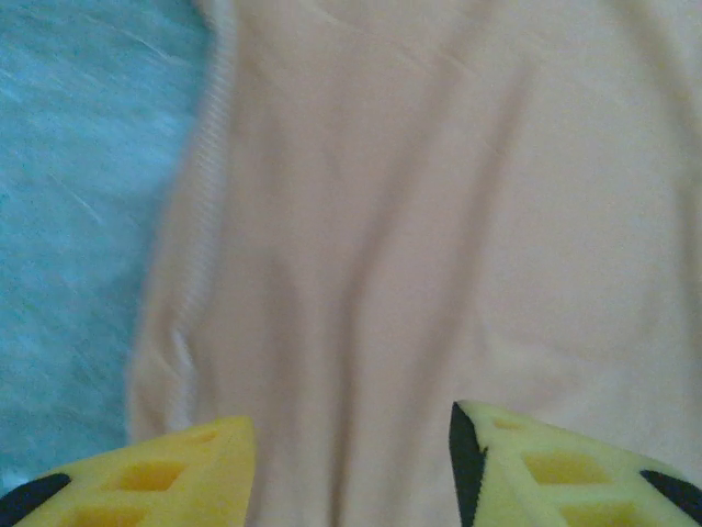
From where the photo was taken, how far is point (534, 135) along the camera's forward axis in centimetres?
20.1

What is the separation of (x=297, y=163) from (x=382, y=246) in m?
0.048

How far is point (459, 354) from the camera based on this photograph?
198mm

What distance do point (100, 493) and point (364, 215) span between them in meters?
0.132

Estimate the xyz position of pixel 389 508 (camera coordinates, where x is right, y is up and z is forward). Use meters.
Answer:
(0.020, -0.110, 0.193)

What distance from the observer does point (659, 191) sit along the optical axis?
9.31 inches

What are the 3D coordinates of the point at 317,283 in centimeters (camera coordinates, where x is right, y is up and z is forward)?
(-1.1, -0.8, 17.0)

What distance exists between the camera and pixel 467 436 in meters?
0.079

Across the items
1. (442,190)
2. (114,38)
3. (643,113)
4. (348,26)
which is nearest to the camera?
(114,38)

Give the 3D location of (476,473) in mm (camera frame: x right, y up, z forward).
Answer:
(23, -36, 74)

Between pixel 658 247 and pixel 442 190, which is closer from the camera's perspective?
pixel 442 190

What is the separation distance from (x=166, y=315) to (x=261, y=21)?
11.0 centimetres

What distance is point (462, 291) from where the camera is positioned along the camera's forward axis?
7.69 inches

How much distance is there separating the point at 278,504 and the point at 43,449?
87mm

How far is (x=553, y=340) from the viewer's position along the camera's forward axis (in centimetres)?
21.9

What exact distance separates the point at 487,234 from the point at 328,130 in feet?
0.285

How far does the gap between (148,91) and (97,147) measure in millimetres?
25

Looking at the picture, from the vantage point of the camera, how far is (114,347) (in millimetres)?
146

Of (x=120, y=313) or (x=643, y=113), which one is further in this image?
(x=643, y=113)

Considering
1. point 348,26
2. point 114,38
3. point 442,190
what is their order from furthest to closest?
point 442,190, point 348,26, point 114,38

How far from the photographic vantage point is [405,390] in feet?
0.622

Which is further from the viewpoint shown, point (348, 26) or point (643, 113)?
point (643, 113)

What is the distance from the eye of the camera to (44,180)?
134 mm
